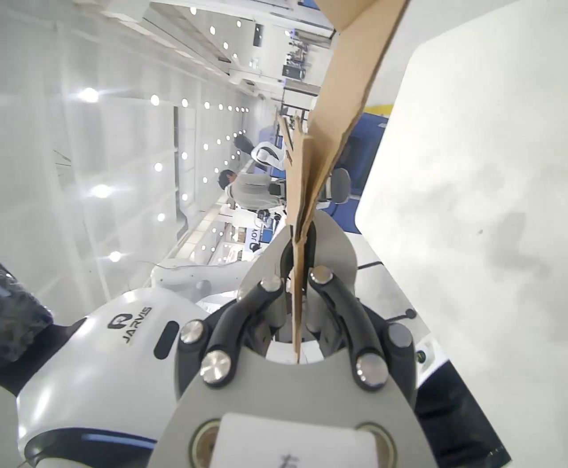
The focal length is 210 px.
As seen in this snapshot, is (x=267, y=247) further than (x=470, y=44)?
No

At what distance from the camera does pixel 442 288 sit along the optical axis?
1.298ft

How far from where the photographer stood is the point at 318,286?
0.083 metres

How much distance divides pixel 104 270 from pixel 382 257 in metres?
4.796

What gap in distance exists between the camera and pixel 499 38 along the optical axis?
340 millimetres

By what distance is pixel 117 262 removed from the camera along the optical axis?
3.887 meters

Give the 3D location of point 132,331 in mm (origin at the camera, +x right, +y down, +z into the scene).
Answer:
(-237, 162, 301)

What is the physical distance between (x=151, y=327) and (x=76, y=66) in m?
4.864

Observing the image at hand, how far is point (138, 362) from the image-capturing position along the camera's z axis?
0.911 feet

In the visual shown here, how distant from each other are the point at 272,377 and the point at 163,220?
590.2 centimetres

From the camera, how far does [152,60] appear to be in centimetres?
430.1

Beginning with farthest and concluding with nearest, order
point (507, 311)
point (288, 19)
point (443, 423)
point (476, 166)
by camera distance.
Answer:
point (288, 19)
point (443, 423)
point (476, 166)
point (507, 311)

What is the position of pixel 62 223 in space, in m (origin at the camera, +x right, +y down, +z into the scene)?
(-3.486, -0.014, 2.943)

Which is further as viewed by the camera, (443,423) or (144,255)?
(144,255)

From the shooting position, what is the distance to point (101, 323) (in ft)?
1.004

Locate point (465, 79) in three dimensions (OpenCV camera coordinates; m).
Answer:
(0.359, -0.299, 0.414)

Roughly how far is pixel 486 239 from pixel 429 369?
0.669m

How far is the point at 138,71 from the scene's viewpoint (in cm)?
401.2

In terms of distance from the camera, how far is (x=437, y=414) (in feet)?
2.214

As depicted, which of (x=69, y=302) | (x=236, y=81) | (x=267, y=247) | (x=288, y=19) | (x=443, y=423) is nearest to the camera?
(x=267, y=247)

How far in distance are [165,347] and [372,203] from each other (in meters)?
0.654

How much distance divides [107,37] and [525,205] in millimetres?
5706
